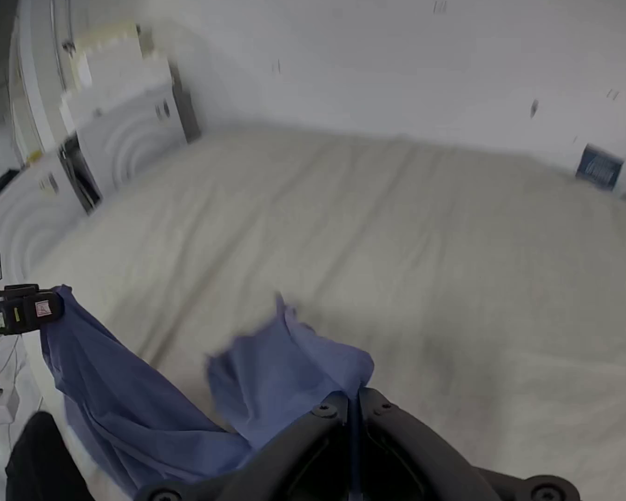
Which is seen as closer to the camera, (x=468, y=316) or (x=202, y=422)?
(x=202, y=422)

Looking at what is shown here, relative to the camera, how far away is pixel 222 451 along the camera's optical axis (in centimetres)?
22.0

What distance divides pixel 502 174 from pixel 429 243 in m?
0.387

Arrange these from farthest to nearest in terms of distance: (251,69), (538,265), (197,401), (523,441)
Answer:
(251,69) > (538,265) > (197,401) > (523,441)

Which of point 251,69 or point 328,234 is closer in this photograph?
point 328,234

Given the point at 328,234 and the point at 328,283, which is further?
the point at 328,234

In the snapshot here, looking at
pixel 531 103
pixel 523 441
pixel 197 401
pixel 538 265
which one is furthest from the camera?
pixel 531 103

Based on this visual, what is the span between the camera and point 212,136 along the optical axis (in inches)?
45.83

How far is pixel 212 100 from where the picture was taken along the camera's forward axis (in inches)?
48.07

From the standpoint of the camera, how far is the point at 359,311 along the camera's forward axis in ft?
1.111

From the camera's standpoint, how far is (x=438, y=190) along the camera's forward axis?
1.740 feet

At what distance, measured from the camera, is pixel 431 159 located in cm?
65.8

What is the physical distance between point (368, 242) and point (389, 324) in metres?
0.160

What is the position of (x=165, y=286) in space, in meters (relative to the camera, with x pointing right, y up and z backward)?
(-0.276, -0.059, -0.445)

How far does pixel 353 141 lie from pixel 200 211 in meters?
0.514

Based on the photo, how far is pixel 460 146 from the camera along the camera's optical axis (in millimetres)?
726

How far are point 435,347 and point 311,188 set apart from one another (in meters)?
0.441

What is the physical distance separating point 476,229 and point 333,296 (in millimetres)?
290

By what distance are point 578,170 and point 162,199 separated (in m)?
1.367

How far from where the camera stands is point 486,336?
27.1cm

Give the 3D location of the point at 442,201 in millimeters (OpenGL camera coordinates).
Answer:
(261, 105, -493)

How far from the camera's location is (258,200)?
0.595 m

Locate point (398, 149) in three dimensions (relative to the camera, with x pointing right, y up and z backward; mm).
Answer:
(243, 305, -726)
